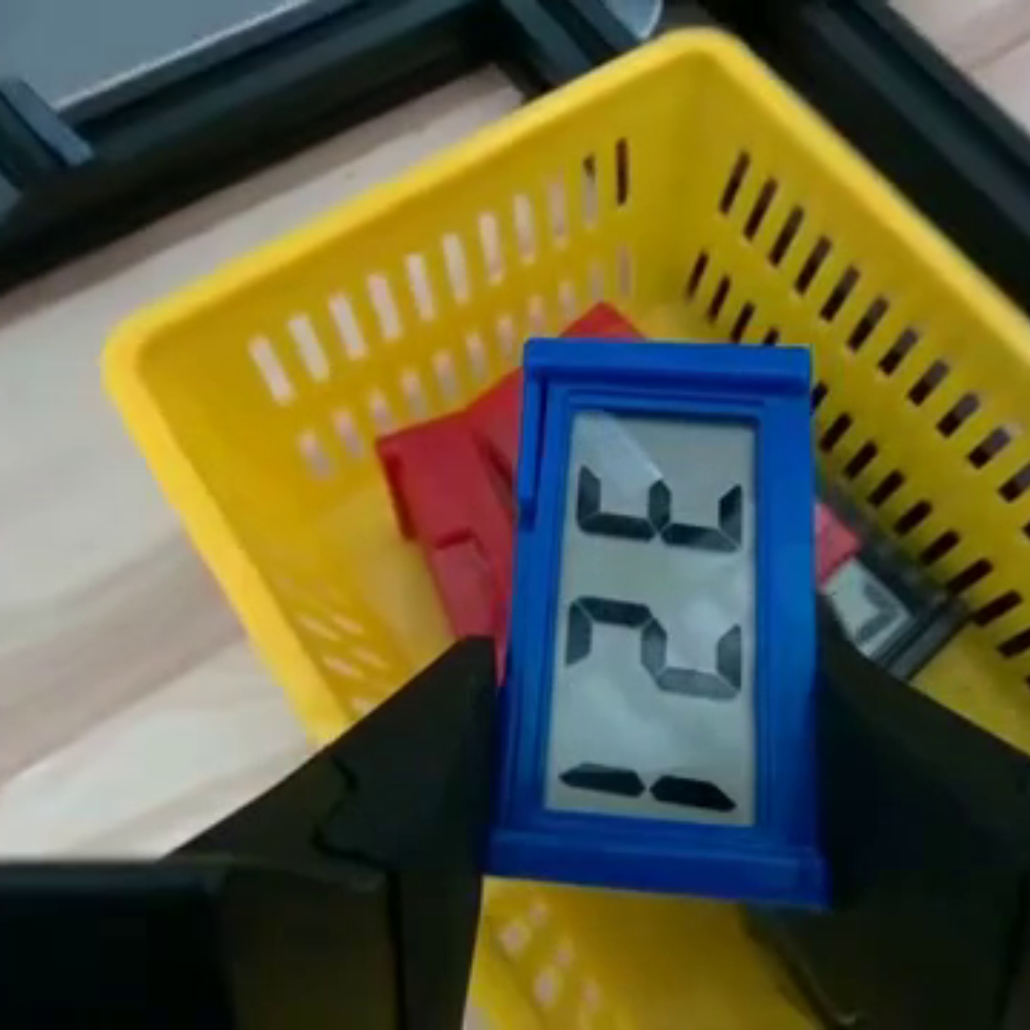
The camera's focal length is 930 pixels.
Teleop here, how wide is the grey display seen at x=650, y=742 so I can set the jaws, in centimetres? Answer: Around 2.3 cm, I'd say.
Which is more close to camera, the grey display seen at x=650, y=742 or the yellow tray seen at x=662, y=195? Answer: That would be the grey display.
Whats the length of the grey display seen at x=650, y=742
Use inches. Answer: Maybe 1.9 in.
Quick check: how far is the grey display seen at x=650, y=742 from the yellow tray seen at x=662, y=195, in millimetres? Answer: 111 mm
